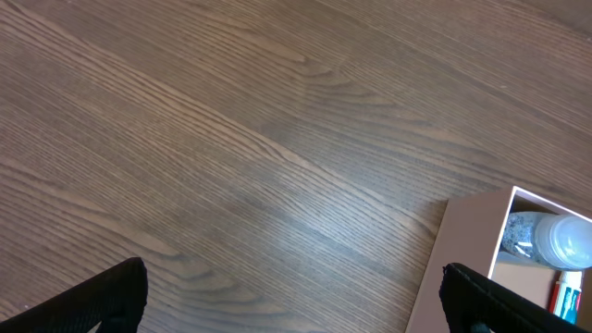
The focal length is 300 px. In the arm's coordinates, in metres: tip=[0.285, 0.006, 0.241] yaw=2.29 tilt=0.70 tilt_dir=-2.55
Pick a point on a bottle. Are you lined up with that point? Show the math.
Bottle: at (548, 239)
Where the gripper would land if lowered vertically: (272, 250)
Error right in the picture ≈ 0.218 m
Error up in the picture ≈ 0.012 m
Picture right, in the arm's axes = (cos(yaw), sin(yaw)) = (cos(2.29), sin(2.29)) = (-0.659, 0.752)
Picture up, in the arm's axes = (-sin(yaw), cos(yaw)) = (-0.752, -0.659)
Move = error right × picture right + error up × picture up = 0.218 × (-0.659, 0.752) + 0.012 × (-0.752, -0.659) = (-0.153, 0.156) m
Goal = tip + move = (0.285, 0.006) + (-0.153, 0.156) = (0.132, 0.162) m
Distance to move = √((-0.153)² + 0.156²) = 0.219 m
Lined up (within 0.02 m)? 0.219 ≥ 0.02, so no
